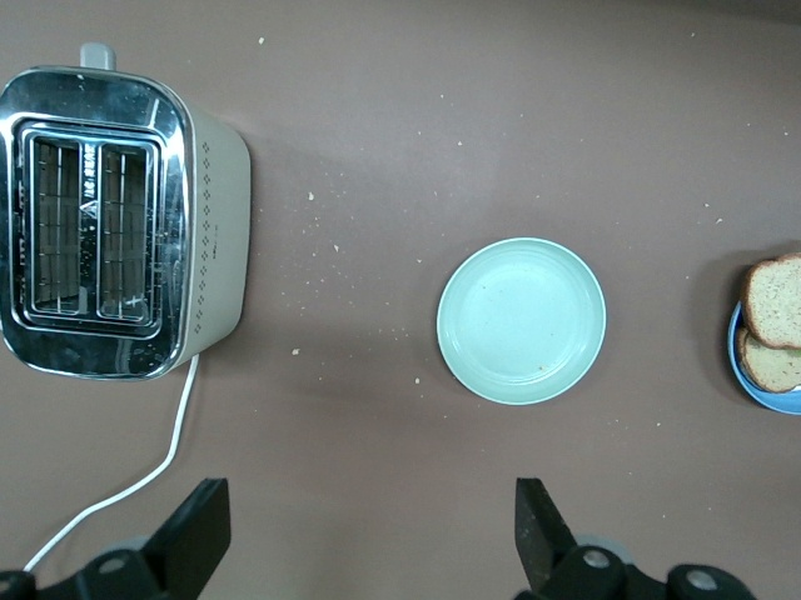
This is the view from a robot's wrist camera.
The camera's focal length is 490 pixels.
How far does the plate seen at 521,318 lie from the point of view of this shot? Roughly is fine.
23 in.
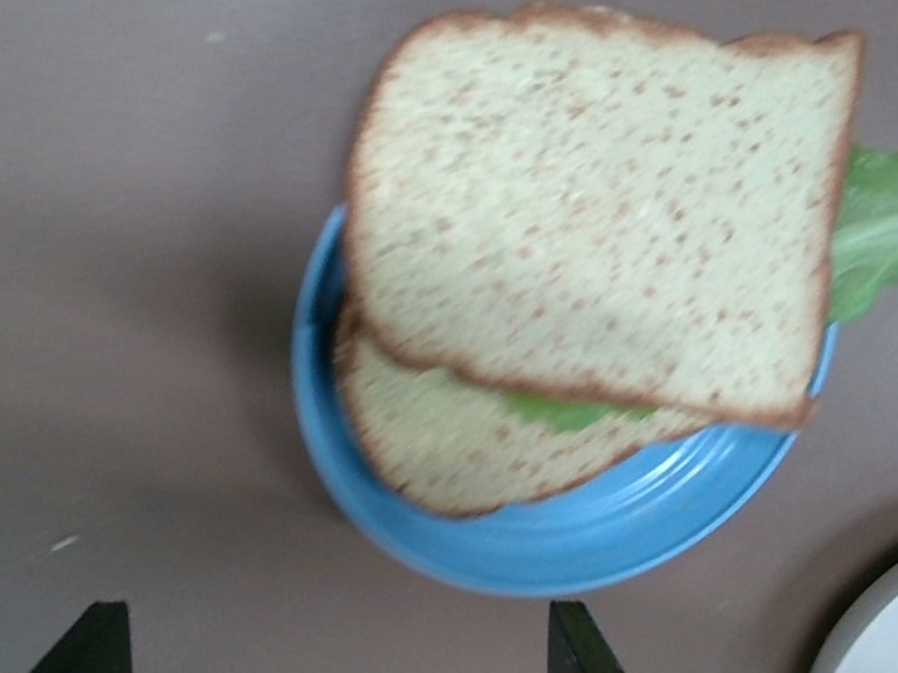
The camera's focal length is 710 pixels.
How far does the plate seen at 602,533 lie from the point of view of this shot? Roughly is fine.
11 in.
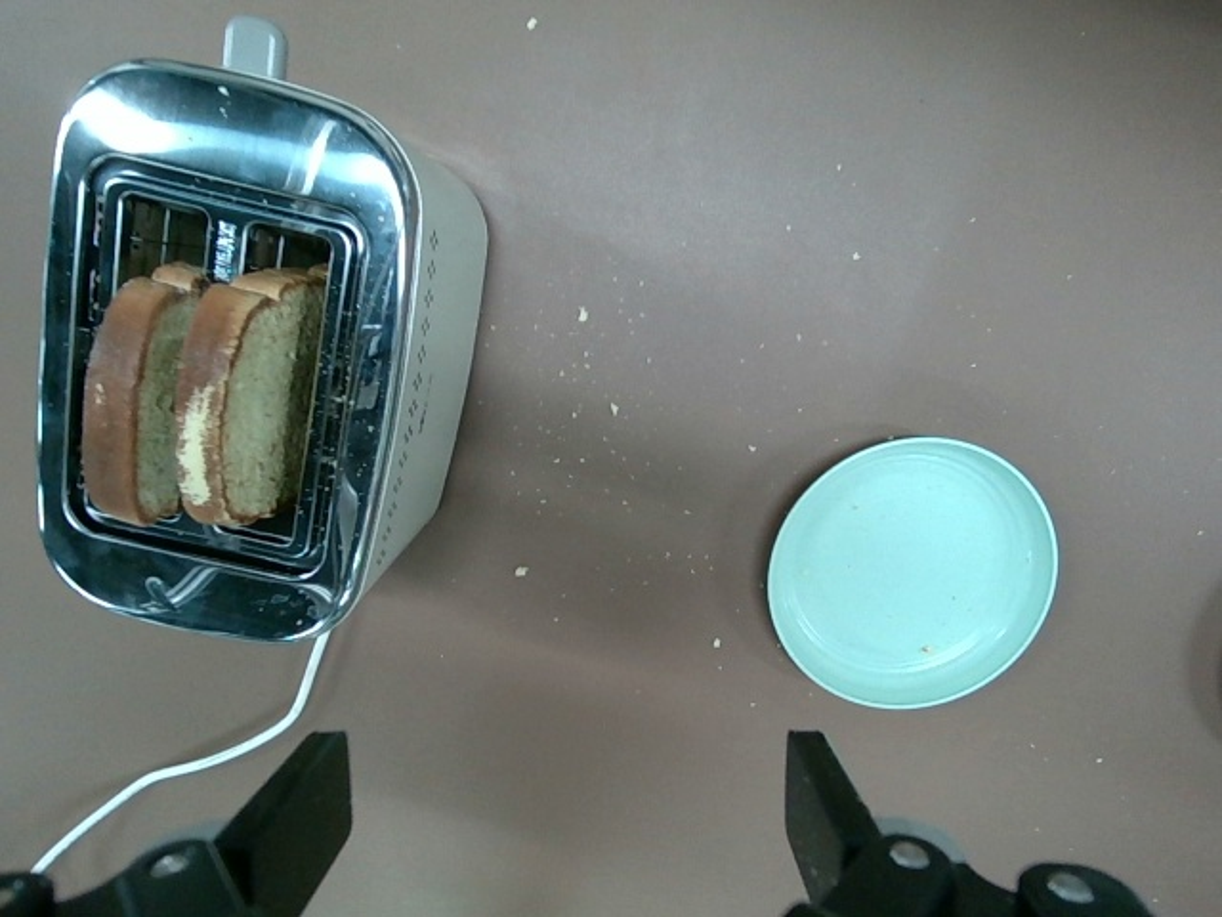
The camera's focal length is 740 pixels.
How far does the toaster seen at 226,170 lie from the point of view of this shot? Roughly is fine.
12 in.
